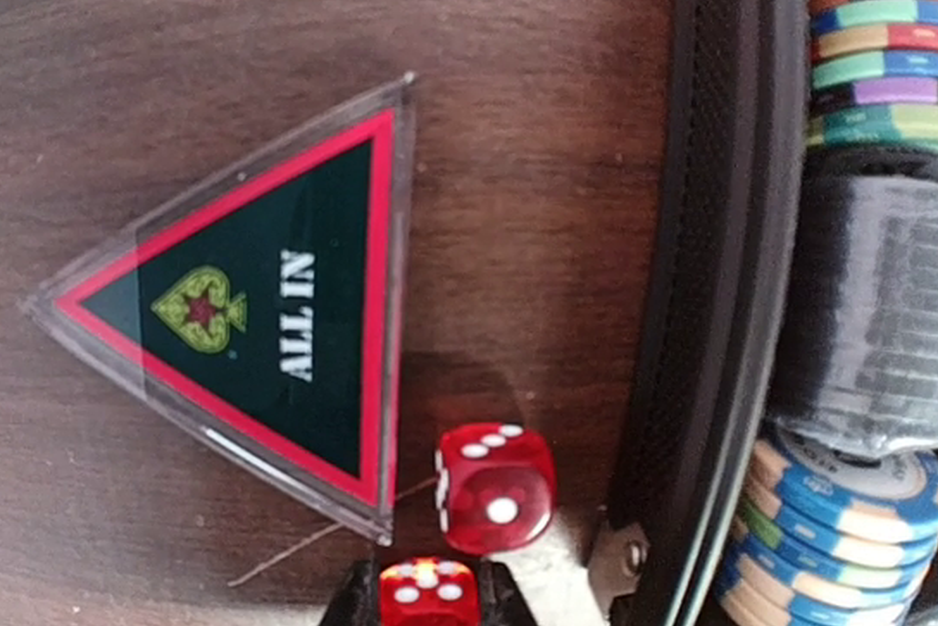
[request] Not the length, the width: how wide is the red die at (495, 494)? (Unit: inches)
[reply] 0.7 inches
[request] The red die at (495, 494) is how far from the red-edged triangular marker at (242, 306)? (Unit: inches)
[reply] 1.8 inches
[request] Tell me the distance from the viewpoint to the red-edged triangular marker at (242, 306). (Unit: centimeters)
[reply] 8.3 centimeters
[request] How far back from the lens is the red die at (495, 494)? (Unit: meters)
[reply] 0.078 meters
